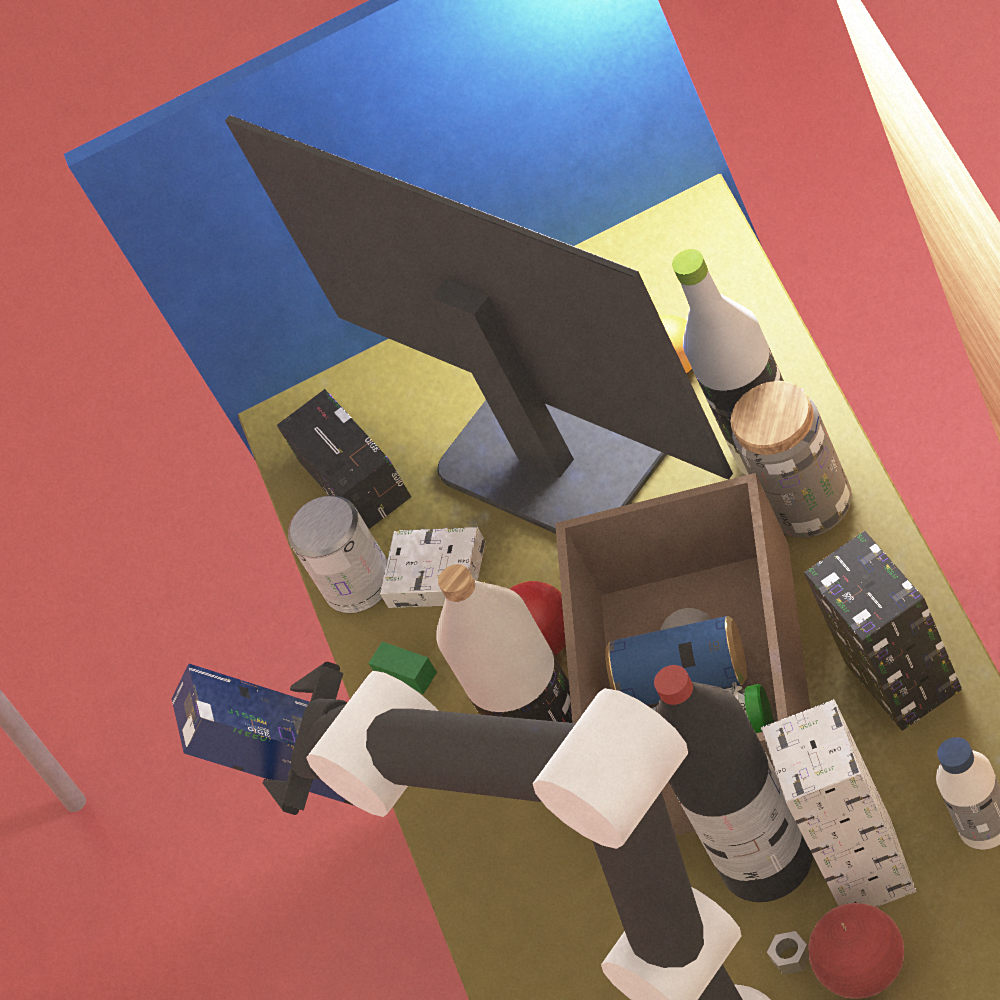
* **camera-to-box seen at <838, 807> distance:** 318 cm
* **the bottle seen at <732, 791> to the jar seen at <791, 458> dist:** 40 cm
* **distance camera to the bottle seen at <732, 791>:** 321 cm
* **estimated 3D distance, the box seen at <838, 807> to the block seen at <404, 666>:** 59 cm
* **camera depth of the spot at <517, 851>:** 347 cm
* **farther target (the spot at <482, 411>, the spot at <199, 919>):** the spot at <199, 919>
